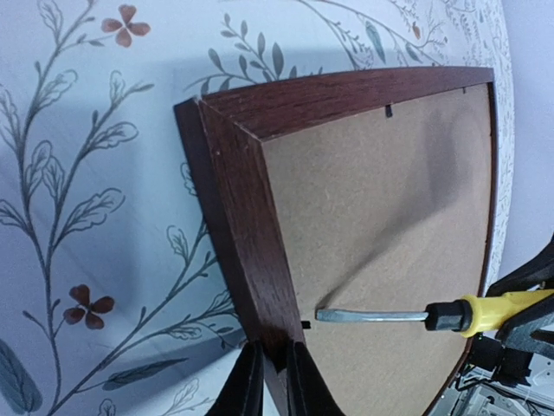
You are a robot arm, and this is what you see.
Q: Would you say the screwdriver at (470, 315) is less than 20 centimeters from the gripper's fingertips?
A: Yep
